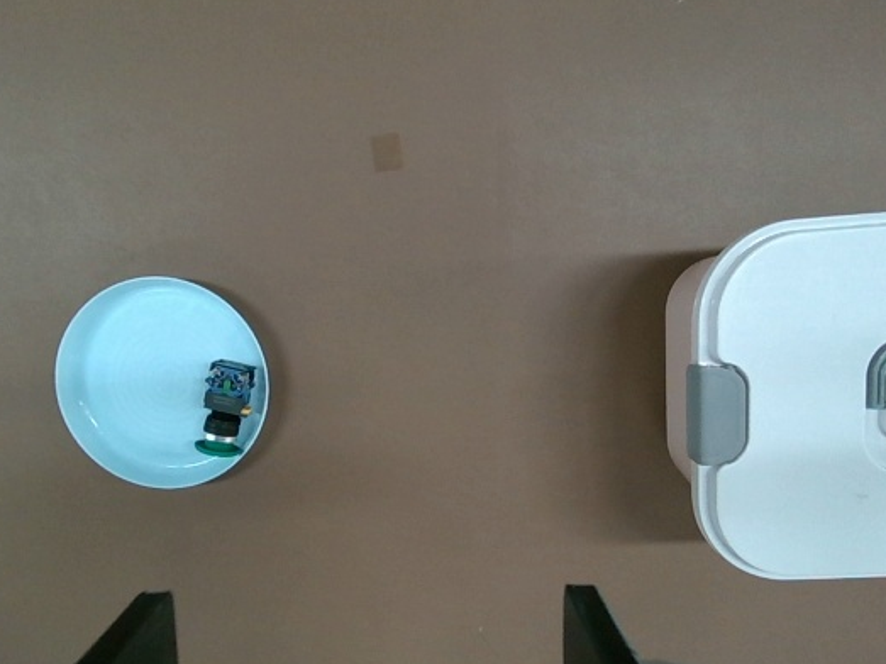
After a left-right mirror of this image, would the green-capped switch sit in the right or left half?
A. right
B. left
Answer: A
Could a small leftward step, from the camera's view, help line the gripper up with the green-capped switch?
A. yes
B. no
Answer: A
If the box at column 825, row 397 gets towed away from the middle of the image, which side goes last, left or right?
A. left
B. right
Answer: A
